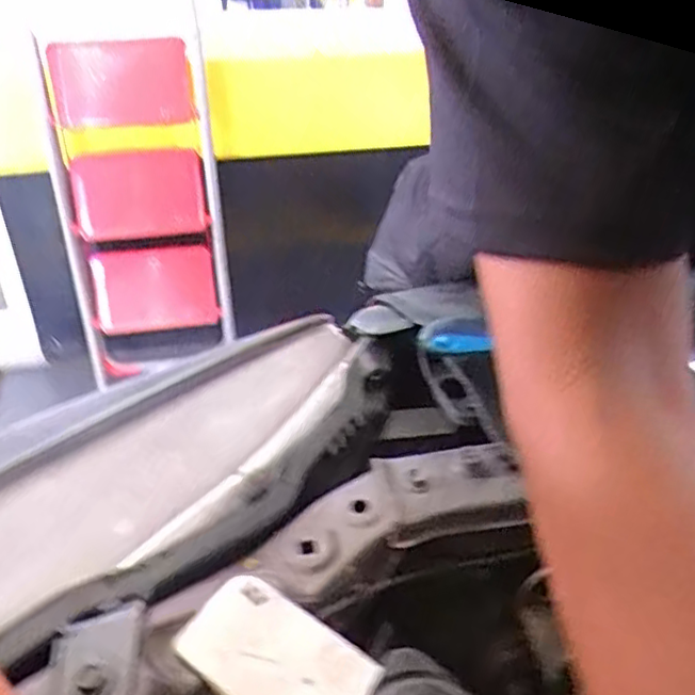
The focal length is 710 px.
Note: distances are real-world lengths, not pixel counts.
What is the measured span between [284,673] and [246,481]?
119 mm

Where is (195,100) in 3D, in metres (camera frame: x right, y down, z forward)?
(-0.364, -0.591, 1.694)

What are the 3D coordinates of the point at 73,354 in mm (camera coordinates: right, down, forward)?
(-815, 20, 2110)

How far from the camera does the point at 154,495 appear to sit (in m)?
0.384

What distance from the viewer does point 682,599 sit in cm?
20.9

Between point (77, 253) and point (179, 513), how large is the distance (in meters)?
1.595

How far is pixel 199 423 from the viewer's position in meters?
0.439

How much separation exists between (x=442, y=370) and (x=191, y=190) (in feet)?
4.816

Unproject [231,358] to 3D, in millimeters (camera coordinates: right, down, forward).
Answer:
(-82, 8, 502)

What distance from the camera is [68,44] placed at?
1.638 meters

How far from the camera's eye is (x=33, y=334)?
2.098 metres

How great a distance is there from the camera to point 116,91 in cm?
167.7

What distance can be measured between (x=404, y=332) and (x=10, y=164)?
1.613m

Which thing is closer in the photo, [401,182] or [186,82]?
[401,182]

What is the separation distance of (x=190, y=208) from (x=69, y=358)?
25.16 inches

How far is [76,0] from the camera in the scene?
158.7 cm

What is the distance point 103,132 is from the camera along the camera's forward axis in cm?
177.3

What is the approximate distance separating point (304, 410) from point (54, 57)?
1503mm

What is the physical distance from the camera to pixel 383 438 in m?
0.483

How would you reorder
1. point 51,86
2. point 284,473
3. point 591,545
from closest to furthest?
point 591,545 → point 284,473 → point 51,86

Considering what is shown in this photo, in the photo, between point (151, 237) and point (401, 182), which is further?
point (151, 237)

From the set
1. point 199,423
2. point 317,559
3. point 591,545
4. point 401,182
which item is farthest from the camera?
point 401,182

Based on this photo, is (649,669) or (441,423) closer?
(649,669)
